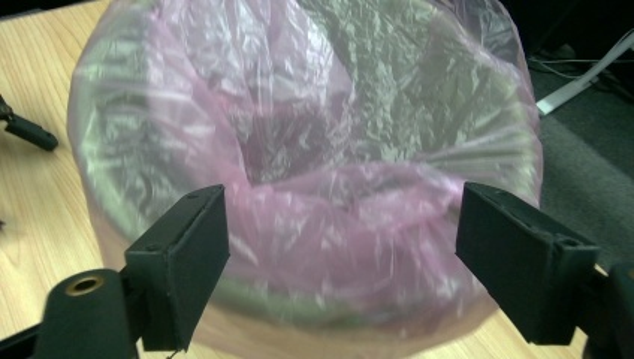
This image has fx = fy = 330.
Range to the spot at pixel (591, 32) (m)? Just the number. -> 1.54
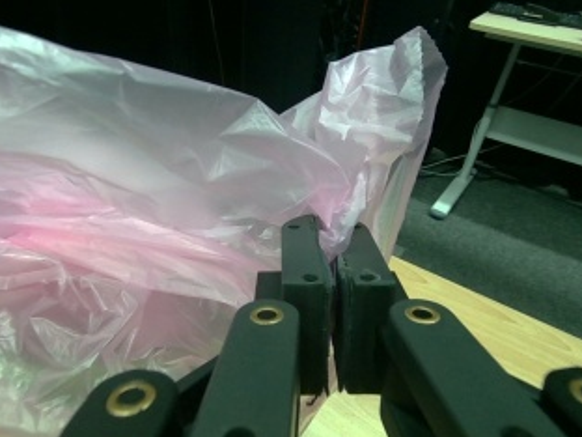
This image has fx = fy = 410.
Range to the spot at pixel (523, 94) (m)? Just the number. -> 1.73
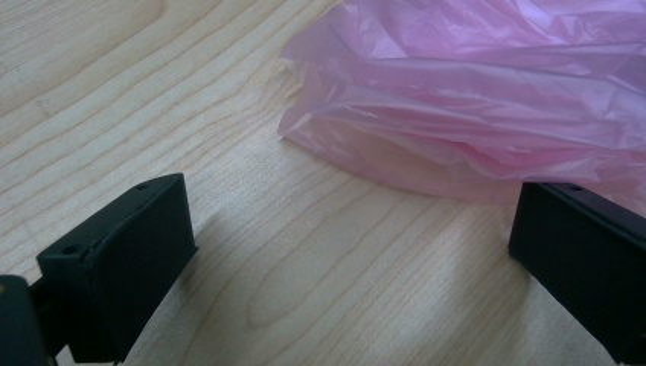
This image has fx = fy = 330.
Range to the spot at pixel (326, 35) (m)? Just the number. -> 0.11
